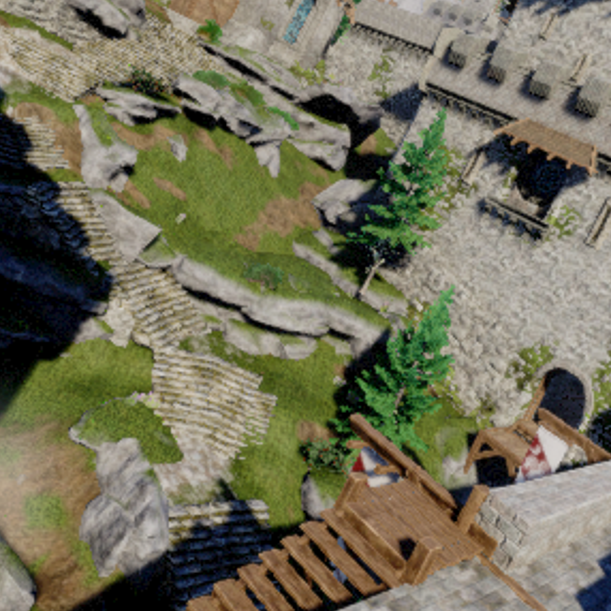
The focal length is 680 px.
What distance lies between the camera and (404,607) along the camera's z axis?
10.5 m

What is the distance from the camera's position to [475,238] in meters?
36.2

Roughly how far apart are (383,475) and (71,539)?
11989mm

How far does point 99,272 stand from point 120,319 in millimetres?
1994

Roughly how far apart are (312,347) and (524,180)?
14301 millimetres

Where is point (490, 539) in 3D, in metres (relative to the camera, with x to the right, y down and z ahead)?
(3.40, 4.13, 12.57)

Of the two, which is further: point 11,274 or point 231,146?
point 231,146

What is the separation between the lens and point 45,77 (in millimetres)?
32937

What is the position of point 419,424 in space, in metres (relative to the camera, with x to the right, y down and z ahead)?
(5.57, 5.41, 32.75)

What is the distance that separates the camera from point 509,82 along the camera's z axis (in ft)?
116

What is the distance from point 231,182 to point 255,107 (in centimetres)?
717

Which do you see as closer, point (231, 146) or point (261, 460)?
point (261, 460)

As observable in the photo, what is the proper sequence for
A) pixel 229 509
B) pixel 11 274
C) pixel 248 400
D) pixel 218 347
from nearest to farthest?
pixel 229 509 → pixel 11 274 → pixel 248 400 → pixel 218 347

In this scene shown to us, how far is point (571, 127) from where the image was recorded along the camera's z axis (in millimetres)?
32479

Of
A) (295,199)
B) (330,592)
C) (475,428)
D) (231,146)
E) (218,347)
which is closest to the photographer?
(330,592)

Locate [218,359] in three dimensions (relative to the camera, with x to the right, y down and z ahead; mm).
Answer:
(-3230, 2002, 29932)

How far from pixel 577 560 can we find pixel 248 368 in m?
19.0

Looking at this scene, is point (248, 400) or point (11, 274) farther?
point (248, 400)

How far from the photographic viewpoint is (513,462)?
30718mm

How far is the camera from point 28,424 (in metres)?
25.5

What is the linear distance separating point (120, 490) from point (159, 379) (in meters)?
5.81

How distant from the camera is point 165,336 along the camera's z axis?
29869mm

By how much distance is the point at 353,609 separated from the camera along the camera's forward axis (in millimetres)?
10003
